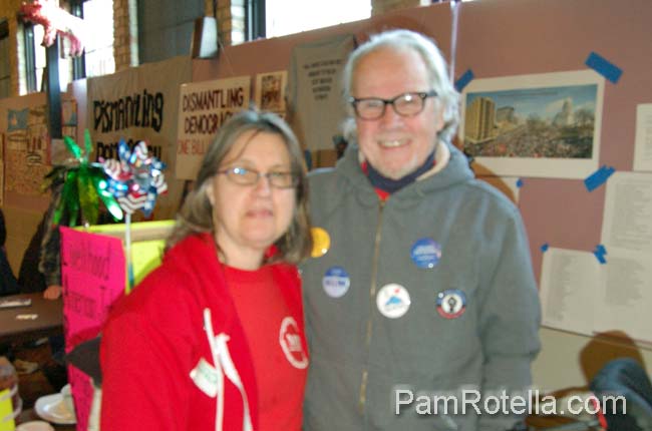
How much is the width of the pinwheel @ <134, 186> (m)? A rough figure will do.
0.1m
Please report the distance between the lens and the black eyeglasses @ <396, 103>.
[1] 0.6m
[2] 2.0m
[3] 0.9m
[4] 1.3m
4
Which is further into the scene, the printed photograph on wall @ <534, 124> or the pinwheel @ <134, 186>?
[1] the pinwheel
[2] the printed photograph on wall
2
